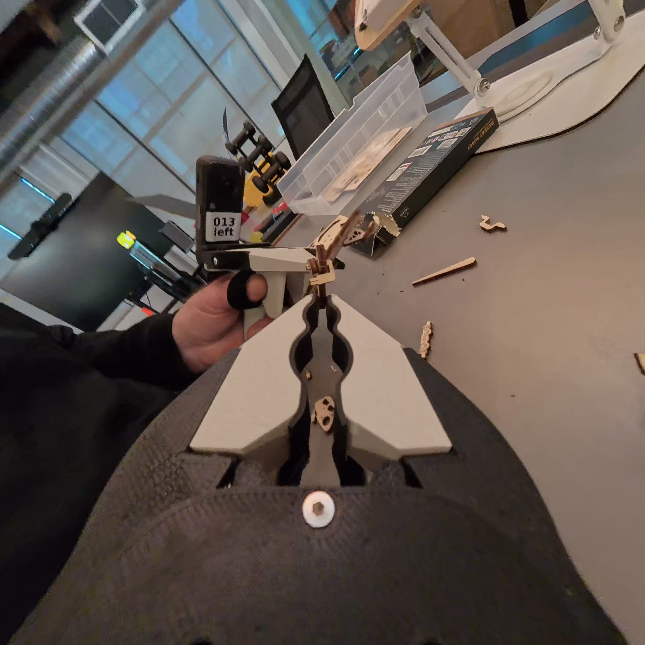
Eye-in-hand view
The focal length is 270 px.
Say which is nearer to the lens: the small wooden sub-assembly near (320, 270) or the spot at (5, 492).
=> the small wooden sub-assembly near (320, 270)
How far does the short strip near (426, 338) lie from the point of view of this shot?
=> About 197 mm from the camera.
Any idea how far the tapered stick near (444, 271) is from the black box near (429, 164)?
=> I get 169 mm.
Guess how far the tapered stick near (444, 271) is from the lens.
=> Roughly 228 mm.
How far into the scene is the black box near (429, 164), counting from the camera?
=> Depth: 316 mm.
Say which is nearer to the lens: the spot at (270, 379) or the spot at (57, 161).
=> The spot at (270, 379) sits closer.
